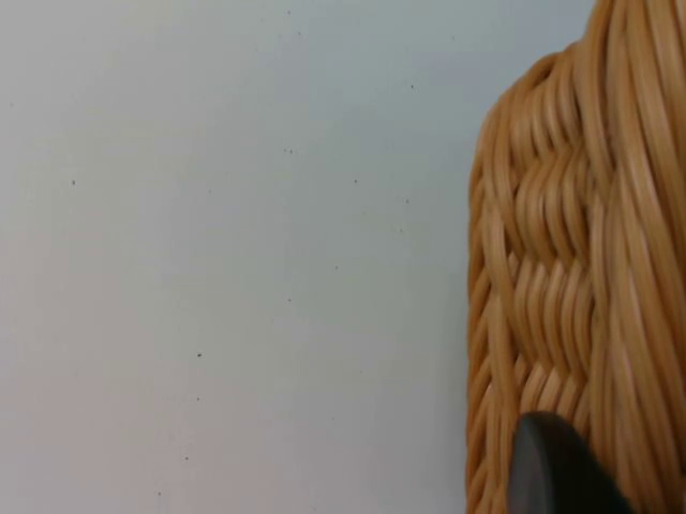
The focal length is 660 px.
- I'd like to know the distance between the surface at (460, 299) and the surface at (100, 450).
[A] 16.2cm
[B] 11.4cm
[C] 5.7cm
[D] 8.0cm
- A
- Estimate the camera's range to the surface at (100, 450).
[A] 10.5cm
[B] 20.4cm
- B
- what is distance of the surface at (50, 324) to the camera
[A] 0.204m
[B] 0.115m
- A
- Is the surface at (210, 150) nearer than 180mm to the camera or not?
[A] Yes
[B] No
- B
